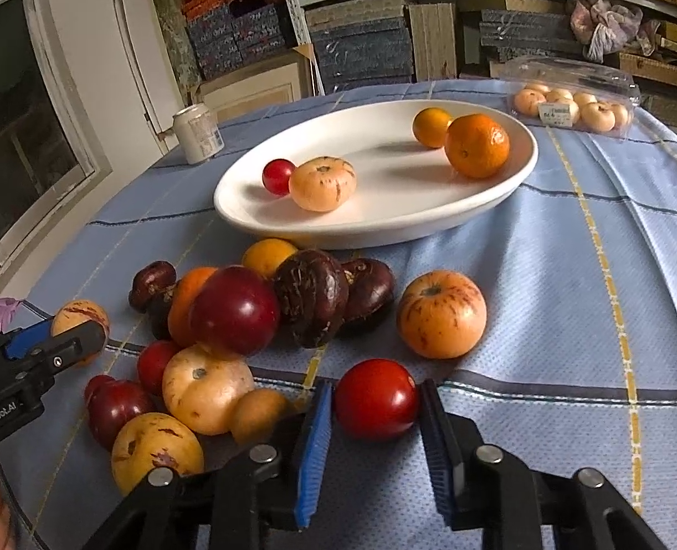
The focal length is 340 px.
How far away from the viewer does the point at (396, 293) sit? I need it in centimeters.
17.9 centimeters

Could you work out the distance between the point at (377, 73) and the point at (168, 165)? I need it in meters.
1.016 meters

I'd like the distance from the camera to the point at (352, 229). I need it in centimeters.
16.8 centimeters

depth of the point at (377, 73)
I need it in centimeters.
120.6 centimeters

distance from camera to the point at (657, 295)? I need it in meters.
0.126 meters

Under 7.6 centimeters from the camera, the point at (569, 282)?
No

